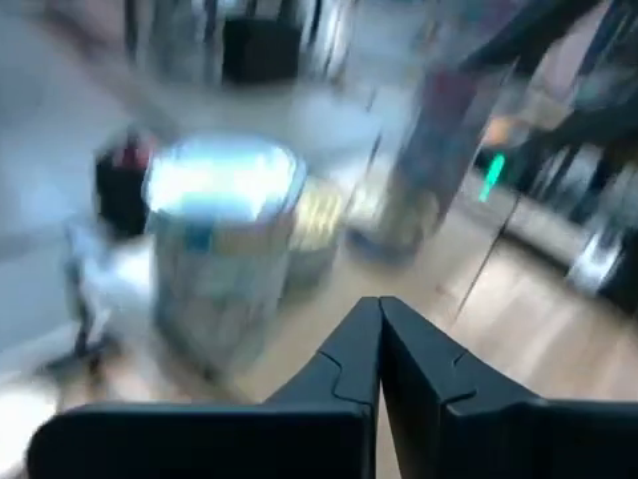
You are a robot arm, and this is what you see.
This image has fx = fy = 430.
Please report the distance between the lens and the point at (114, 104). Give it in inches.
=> Approx. 113.9 inches
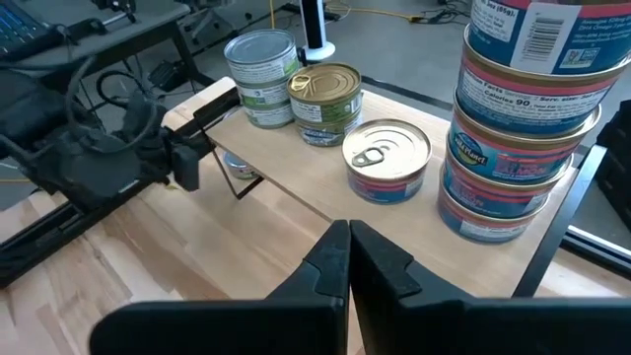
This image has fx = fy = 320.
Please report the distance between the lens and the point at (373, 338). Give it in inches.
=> Approx. 3.0 inches
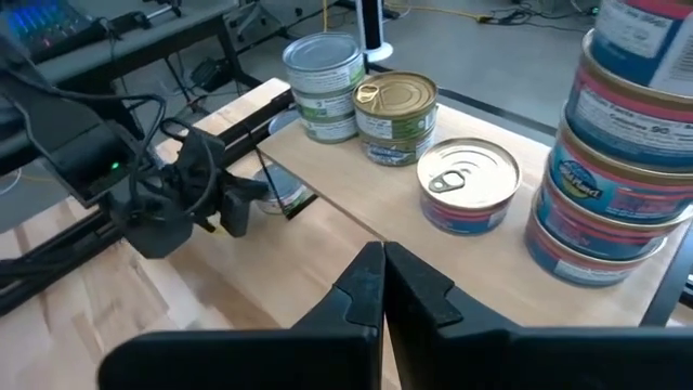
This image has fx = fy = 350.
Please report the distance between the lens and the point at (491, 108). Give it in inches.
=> Approx. 79.7 inches
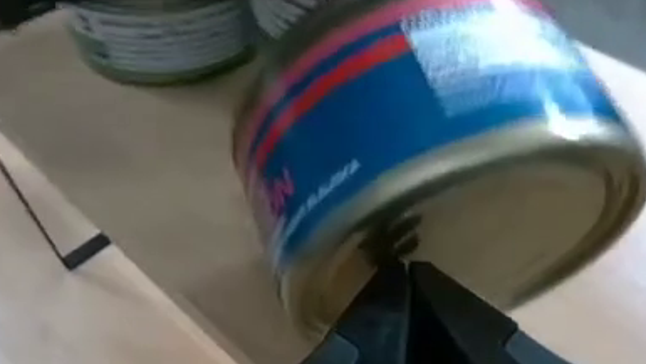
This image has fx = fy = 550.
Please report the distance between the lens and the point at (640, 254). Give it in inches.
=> Approx. 6.2 inches
